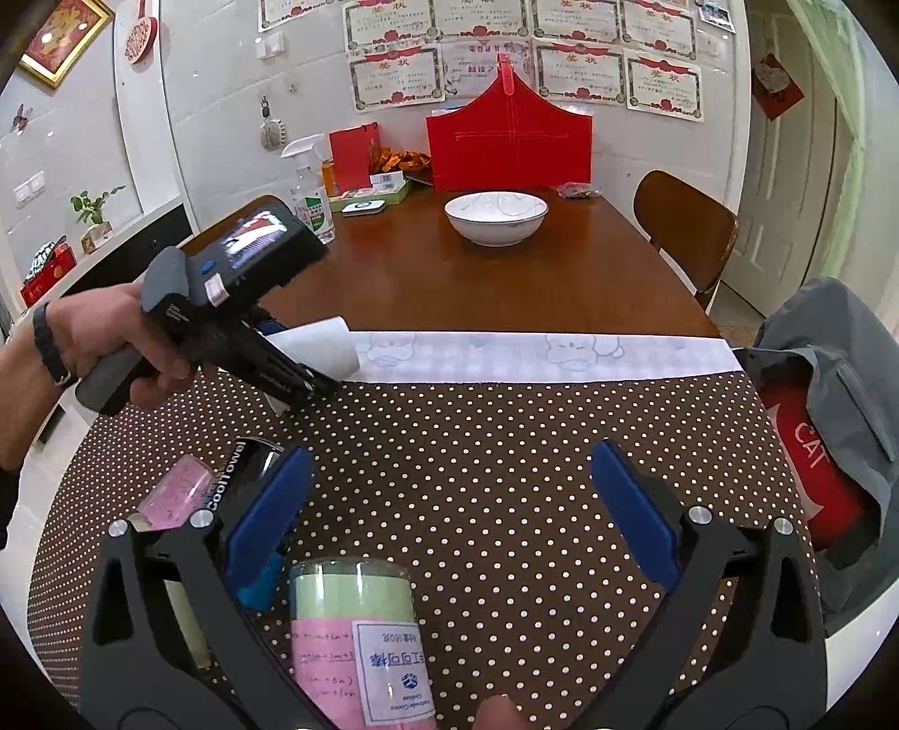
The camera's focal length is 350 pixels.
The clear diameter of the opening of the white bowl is 15.1 centimeters.
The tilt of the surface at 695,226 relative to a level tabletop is 72 deg.
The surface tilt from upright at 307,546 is 90 deg.
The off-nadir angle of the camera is 47 deg.
